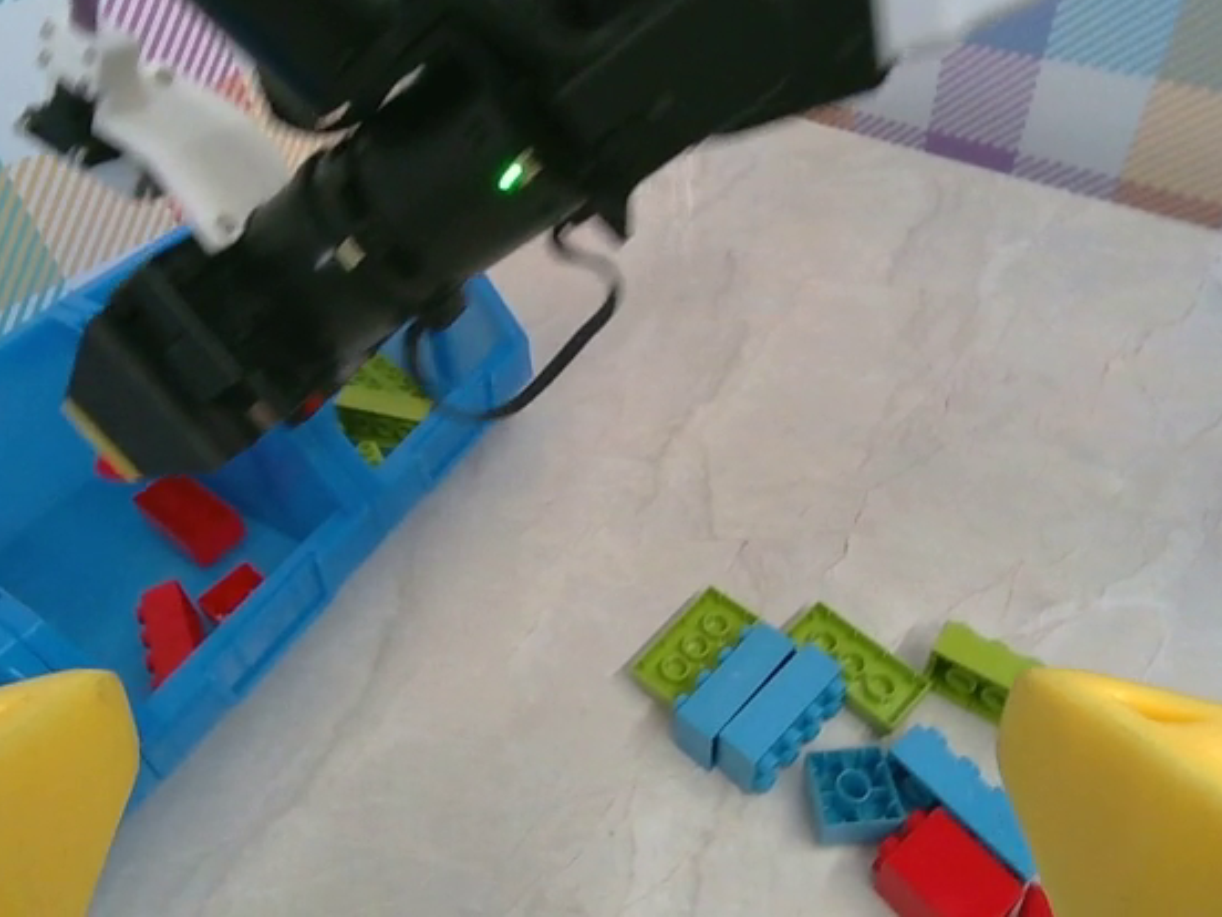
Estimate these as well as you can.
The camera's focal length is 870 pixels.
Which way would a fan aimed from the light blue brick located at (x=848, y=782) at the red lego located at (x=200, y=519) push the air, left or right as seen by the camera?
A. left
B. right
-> A
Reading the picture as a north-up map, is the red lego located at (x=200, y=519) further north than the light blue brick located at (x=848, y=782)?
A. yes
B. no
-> A
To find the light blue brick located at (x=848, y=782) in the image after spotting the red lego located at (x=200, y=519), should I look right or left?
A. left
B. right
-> B
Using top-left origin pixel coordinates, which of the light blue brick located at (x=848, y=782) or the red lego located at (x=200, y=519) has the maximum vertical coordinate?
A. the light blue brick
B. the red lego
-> A
